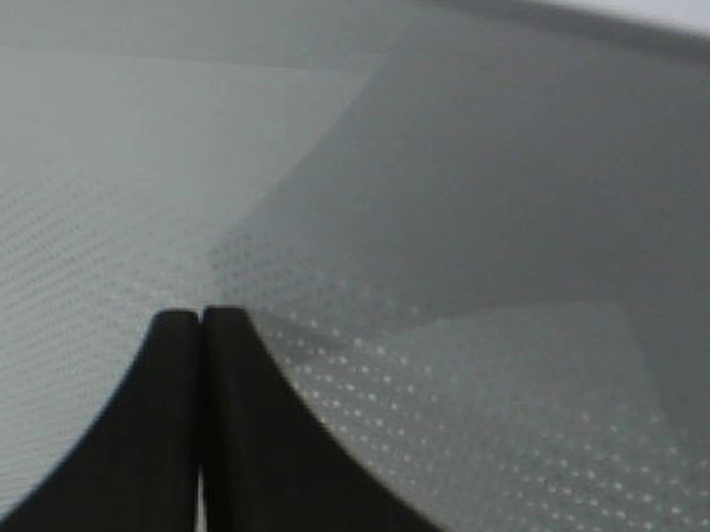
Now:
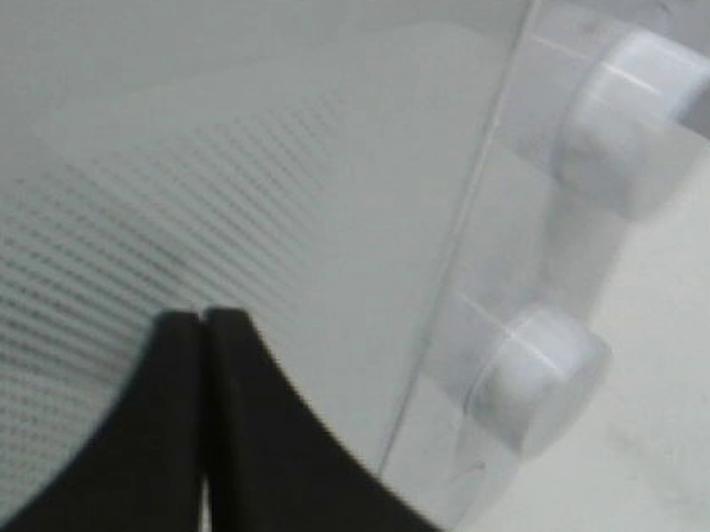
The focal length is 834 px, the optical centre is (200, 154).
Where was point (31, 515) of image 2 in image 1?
on the gripper
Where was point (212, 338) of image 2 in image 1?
on the gripper
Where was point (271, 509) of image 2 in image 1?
on the gripper
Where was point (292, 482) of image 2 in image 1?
on the gripper
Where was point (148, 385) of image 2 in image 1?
on the gripper
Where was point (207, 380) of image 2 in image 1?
on the gripper
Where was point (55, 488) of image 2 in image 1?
on the gripper
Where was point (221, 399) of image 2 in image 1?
on the gripper
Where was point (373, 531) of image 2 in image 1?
on the gripper
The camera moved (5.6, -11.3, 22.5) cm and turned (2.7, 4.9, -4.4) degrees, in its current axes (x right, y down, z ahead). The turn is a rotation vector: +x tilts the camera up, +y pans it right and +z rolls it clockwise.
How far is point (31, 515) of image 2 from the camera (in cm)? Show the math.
Same point in image 1: it moves with the camera, so can't triangulate
Depth by eye ≈ 7.0 cm
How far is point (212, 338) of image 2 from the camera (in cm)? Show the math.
Same point in image 1: it moves with the camera, so can't triangulate
Depth by eye ≈ 10.6 cm
